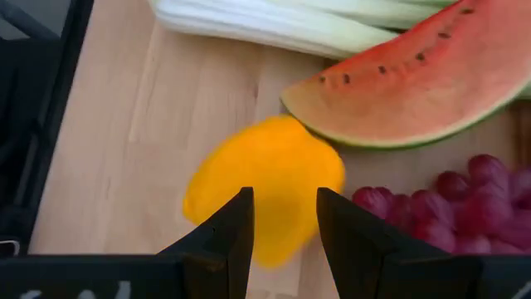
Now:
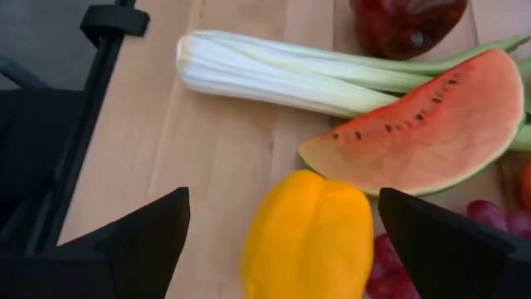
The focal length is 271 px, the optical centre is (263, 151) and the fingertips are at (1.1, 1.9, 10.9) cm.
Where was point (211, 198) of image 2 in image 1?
[190, 149]
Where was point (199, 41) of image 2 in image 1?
out of view
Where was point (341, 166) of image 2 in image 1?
[324, 113]
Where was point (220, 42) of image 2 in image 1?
out of view
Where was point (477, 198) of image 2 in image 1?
[482, 152]
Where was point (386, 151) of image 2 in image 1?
[376, 97]
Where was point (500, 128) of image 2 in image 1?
[514, 69]
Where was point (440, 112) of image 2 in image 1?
[445, 50]
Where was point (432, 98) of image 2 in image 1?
[438, 33]
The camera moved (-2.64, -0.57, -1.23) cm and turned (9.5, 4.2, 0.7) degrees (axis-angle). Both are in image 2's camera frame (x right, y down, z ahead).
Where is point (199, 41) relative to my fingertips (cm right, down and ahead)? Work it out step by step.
Same point in image 1: out of view, so can't triangulate
Depth: about 18.9 cm
Right of the camera = (x - centre x) * depth / focal length = (199 - 263) * 18.9 / 271 = -4.5 cm
Down from the camera = (y - centre y) * depth / focal length = (41 - 151) * 18.9 / 271 = -7.7 cm
From the fingertips = (right, down, depth) - fingertips = (-4.5, -7.7, 18.9) - (1.1, 1.9, 10.9) = (-5.6, -9.6, 8.0) cm
Would the fingertips close on that exact spot? no
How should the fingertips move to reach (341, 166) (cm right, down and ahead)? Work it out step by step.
Same point in image 1: (324, 113)
Lens distortion: small
Corrected for the turn = (324, 113) rotated by (-9.5, -4.2, -0.7) degrees = (303, 158)
Shift in x = 303 - 341 = -38 px
Pixels from centre = 303 - 263 = 40 px
Depth = (focal length * move right - pixels from centre * move ahead) / shift = (271 * (-2.64) - 40 * (-1.23)) / (-38) = (-715.44 - (-49.2)) / (-38) = -666.24 / (-38) = 17.5 cm
Right of the camera = (x - centre x) * depth / focal length = (341 - 263) * 17.5 / 271 = 5.0 cm
Down from the camera = (y - centre y) * depth / focal length = (166 - 151) * 17.5 / 271 = 1.0 cm
From the fingertips = (right, down, depth) - fingertips = (5.0, 1.0, 17.5) - (1.1, 1.9, 10.9) = (3.9, -0.9, 6.6) cm
Would the fingertips close on that exact spot? no
